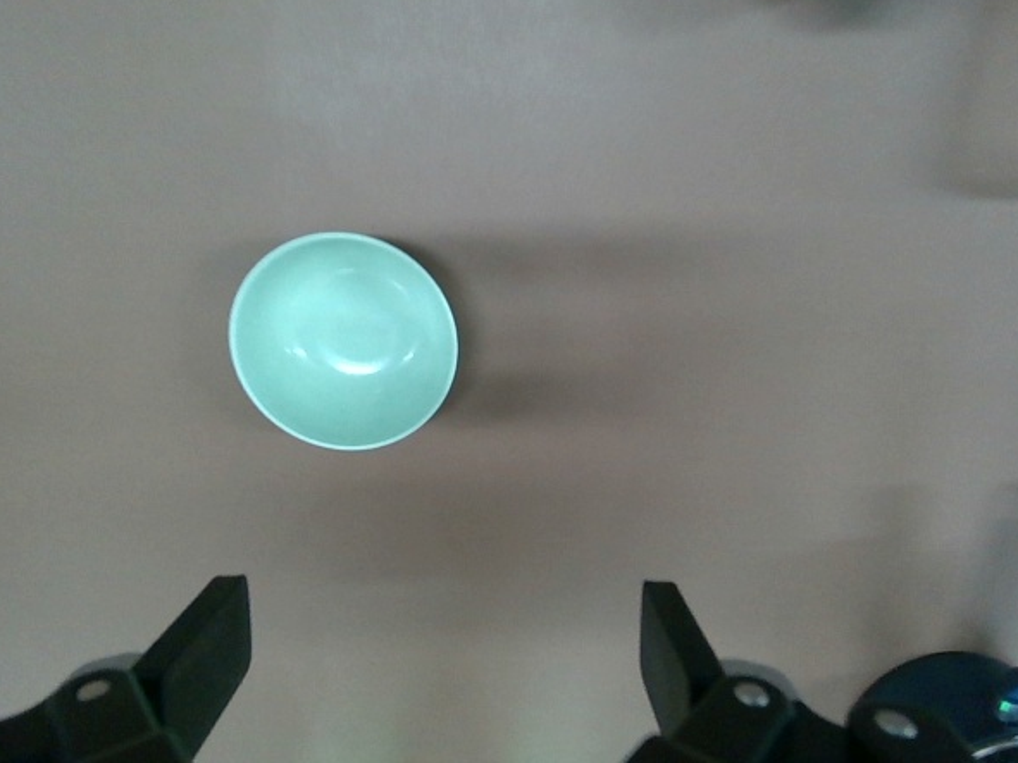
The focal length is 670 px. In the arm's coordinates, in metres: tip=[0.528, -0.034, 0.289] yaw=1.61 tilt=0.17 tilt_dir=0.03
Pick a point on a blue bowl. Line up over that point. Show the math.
Blue bowl: pixel (343, 328)
Where the gripper would land: (474, 317)
Offset right in the picture ≈ -0.085 m
Offset up in the picture ≈ -0.004 m
Picture right, in the arm's axes = (cos(yaw), sin(yaw)) = (cos(1.61), sin(1.61)) = (-0.039, 0.999)
Picture up, in the arm's axes = (-sin(yaw), cos(yaw)) = (-0.999, -0.039)
Move = offset right × picture right + offset up × picture up = -0.085 × (-0.039, 0.999) + (-0.004) × (-0.999, -0.039) = (0.007, -0.085) m
Goal = tip + move = (0.528, -0.034) + (0.007, -0.085) = (0.535, -0.119) m
Length of the move = √(0.007² + (-0.085)²) = 0.085 m
Lined up to begin with (within 0.02 m)? 0.085 ≥ 0.02, so no
